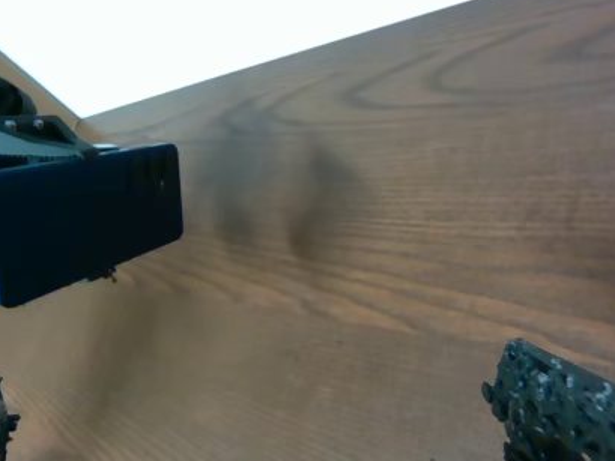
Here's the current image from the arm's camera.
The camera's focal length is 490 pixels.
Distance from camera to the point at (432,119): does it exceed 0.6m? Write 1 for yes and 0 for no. 0
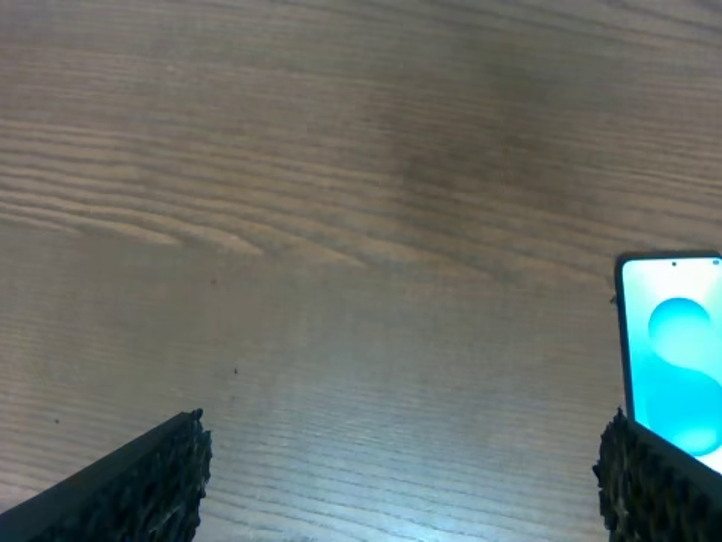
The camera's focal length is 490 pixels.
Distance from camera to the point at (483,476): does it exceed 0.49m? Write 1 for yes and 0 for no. 0
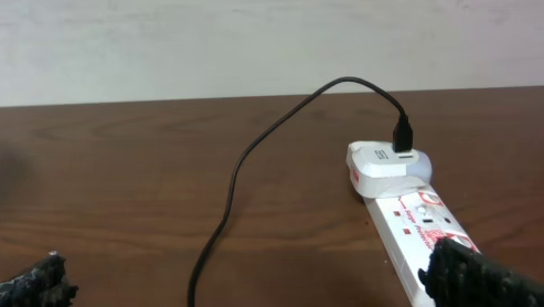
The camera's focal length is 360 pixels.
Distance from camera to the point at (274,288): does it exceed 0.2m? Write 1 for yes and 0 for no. 1
